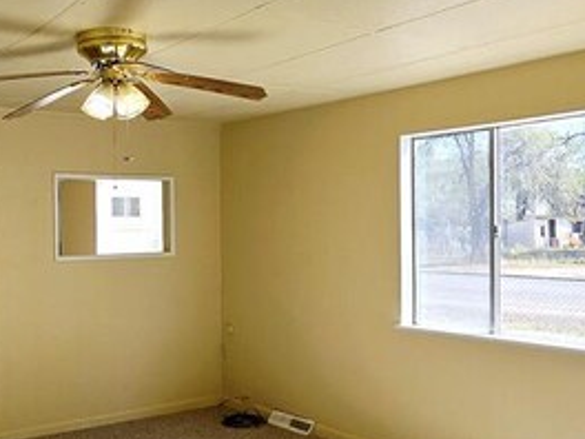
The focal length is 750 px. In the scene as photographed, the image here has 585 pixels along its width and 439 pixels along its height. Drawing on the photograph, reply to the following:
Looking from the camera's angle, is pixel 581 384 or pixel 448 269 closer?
pixel 581 384

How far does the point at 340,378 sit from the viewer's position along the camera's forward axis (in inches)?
198

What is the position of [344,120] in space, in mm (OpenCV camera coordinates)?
(326, -638, 4975)

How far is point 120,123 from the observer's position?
5439mm

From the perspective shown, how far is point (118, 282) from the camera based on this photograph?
18.0 feet

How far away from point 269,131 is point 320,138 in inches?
21.6

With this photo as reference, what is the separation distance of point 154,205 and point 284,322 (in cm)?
142

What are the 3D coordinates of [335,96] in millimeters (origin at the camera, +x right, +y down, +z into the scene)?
(262, -776, 4850)

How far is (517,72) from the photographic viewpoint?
4.03 meters

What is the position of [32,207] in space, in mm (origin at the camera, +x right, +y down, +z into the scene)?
(-1823, -83, 5104)

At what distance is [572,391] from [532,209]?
964 millimetres

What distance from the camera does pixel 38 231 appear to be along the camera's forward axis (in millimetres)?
5127

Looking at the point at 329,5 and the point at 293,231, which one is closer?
the point at 329,5

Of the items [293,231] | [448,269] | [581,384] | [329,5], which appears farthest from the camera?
[293,231]

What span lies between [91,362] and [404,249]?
2.43 m

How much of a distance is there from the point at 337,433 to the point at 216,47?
2803 millimetres

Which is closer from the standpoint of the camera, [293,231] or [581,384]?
[581,384]

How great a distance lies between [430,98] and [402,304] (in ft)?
4.05

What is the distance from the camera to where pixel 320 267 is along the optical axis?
203 inches

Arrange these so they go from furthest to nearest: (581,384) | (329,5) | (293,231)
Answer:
(293,231) → (581,384) → (329,5)

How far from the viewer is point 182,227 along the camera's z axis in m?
5.83

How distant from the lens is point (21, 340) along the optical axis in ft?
16.5

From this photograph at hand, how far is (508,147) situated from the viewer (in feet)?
13.8
